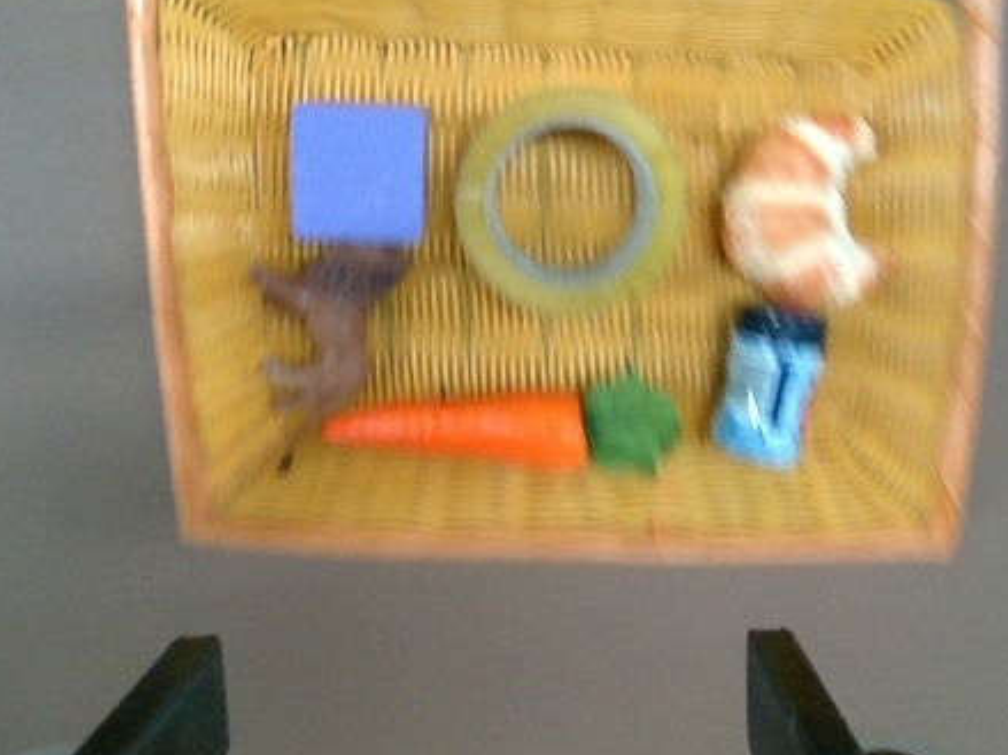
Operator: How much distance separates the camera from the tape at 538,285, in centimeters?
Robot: 46.7 centimeters
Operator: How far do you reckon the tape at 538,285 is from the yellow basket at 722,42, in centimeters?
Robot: 15.4 centimeters
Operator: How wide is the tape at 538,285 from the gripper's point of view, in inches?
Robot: 4.7 inches
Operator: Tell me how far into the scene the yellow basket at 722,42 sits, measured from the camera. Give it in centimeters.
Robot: 44.5 centimeters
